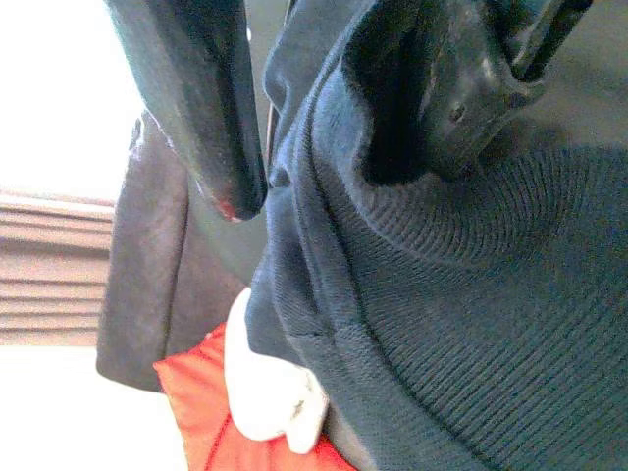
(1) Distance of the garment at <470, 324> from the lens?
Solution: Roughly 6.5 cm.
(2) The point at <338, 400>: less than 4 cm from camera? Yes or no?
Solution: no
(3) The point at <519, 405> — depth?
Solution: Its depth is about 6.1 cm.
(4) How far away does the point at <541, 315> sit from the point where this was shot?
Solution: Depth: 6.1 cm.
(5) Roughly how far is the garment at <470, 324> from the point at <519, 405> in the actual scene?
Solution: Best guess: 1.4 cm.
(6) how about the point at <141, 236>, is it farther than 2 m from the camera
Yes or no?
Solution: no
